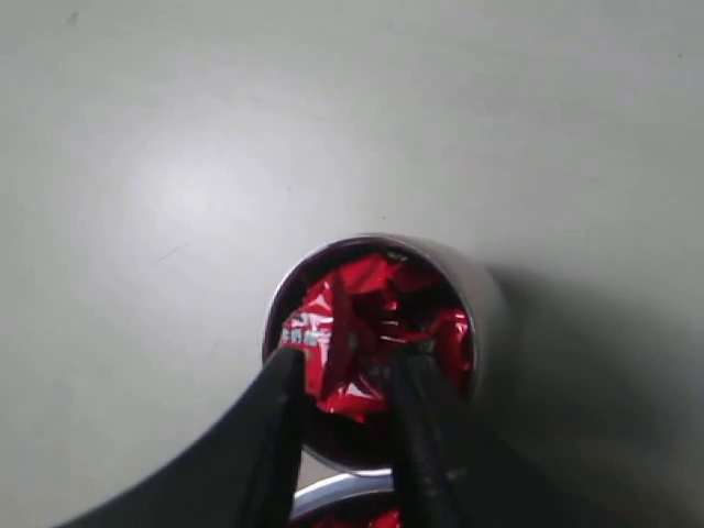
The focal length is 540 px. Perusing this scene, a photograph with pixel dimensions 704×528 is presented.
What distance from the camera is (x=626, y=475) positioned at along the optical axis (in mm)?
188

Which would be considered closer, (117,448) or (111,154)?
(117,448)

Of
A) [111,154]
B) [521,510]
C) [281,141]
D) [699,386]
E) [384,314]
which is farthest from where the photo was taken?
[111,154]

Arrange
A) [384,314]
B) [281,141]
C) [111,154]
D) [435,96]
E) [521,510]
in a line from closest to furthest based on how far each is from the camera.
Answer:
[521,510], [384,314], [435,96], [281,141], [111,154]

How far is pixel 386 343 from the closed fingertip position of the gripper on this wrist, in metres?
0.033

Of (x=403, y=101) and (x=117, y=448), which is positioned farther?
(x=117, y=448)

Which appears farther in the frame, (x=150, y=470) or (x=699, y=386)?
(x=150, y=470)

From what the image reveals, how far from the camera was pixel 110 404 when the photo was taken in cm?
29.0

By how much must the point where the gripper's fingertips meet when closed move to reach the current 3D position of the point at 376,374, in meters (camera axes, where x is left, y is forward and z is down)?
(-0.008, 0.026, 0.004)

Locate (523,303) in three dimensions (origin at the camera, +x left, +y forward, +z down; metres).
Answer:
(-0.066, 0.209, 0.024)

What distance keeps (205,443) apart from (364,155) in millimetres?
183

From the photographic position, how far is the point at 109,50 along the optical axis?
1.072 feet

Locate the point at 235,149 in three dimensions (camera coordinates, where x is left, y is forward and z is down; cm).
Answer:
(5.8, 27.7, -4.7)

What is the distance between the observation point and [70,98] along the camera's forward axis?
0.335m

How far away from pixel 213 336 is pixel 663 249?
7.78 inches

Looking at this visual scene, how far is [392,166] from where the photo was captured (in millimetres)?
240

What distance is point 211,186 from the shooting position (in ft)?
0.920

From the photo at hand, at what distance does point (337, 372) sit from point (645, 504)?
125 millimetres

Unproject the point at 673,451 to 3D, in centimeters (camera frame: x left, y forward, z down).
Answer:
(-10.8, 18.3, 7.1)

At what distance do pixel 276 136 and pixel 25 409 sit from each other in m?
0.217

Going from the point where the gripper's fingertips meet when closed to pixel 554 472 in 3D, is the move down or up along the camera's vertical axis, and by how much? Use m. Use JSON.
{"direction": "down", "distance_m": 0.052}

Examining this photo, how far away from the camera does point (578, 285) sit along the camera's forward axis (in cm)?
20.2

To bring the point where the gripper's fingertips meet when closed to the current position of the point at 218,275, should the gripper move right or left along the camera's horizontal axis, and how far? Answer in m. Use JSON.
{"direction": "left", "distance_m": 0.065}

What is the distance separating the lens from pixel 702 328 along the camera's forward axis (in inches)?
7.25

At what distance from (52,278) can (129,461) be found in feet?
0.384

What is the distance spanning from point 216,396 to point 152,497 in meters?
0.208

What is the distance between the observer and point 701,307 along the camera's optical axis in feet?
0.607
